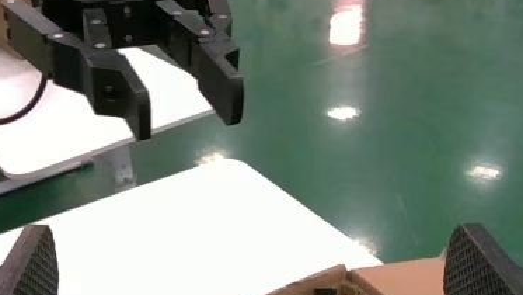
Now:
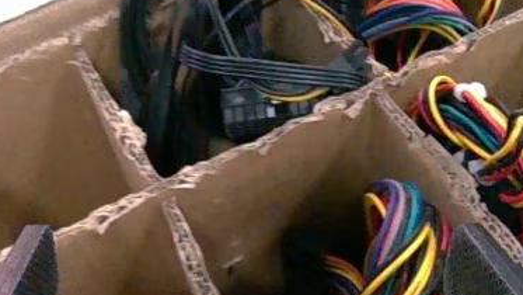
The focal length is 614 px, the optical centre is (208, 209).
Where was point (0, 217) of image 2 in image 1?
out of view
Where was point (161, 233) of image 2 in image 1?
out of view
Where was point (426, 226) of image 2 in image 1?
out of view
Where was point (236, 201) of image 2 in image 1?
out of view
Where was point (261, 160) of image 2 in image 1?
out of view
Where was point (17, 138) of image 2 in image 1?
out of view
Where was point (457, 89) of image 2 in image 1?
out of view
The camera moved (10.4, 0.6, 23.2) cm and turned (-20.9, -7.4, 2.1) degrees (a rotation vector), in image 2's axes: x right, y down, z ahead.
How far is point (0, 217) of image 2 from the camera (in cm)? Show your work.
Same point in image 1: out of view, so can't triangulate
Depth ~ 30.1 cm
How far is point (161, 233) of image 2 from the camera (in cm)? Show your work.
Same point in image 1: out of view, so can't triangulate
Depth ~ 21.2 cm
